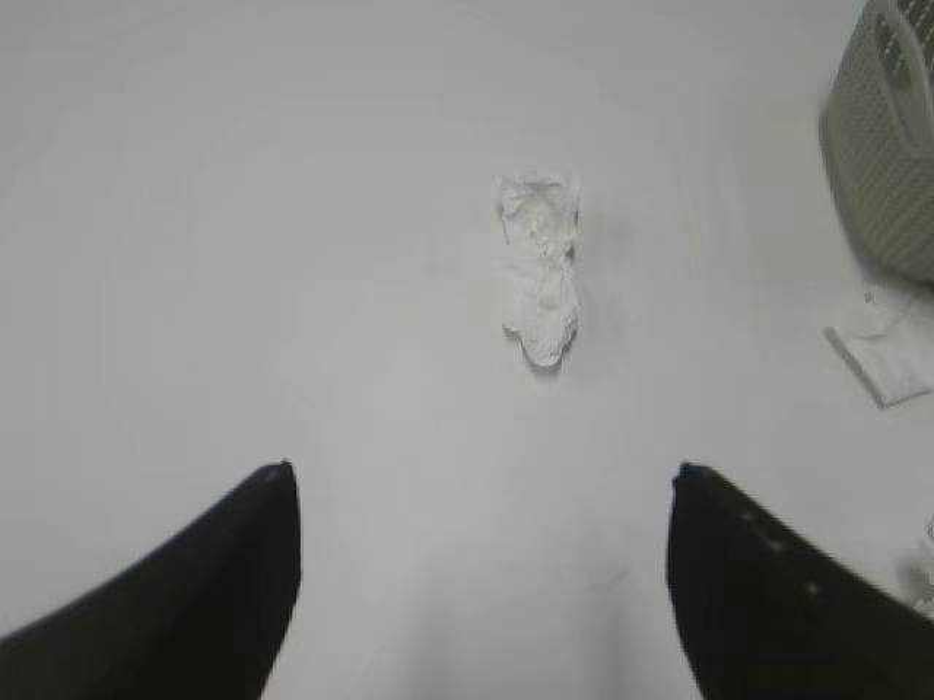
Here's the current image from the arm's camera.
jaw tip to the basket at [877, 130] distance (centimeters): 32.3
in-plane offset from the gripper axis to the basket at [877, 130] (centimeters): right: 19.1 / up: 4.1
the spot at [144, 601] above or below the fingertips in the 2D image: below
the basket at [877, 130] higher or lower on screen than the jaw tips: higher
